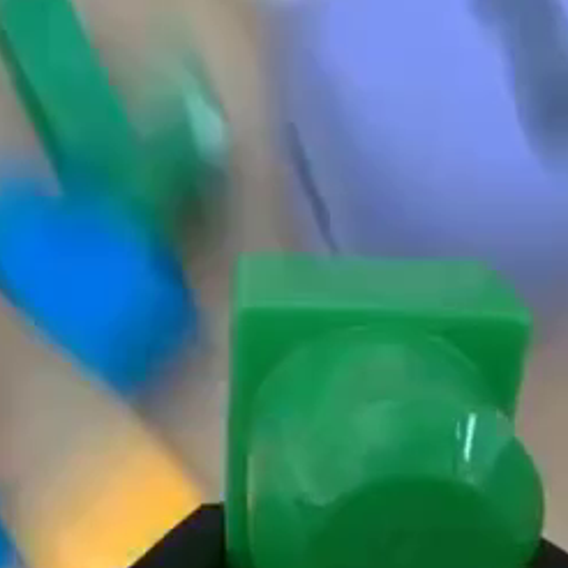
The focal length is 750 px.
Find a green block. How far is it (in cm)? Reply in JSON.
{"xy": [370, 474], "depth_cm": 6.7}
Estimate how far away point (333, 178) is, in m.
0.21
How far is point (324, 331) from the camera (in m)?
0.08
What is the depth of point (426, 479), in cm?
6.7
